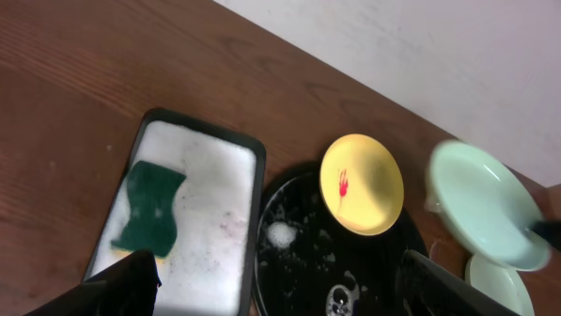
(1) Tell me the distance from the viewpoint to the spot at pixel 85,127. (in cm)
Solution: 41.3 centimeters.
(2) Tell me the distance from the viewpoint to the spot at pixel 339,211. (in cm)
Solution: 53.3 centimeters.
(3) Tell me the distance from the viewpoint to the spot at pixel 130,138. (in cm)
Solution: 43.6 centimeters.
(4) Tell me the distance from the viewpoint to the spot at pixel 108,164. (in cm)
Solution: 40.8 centimeters.
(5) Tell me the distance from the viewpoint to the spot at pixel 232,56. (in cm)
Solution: 59.6 centimeters.
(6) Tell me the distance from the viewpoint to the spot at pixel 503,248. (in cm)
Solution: 38.1 centimeters.
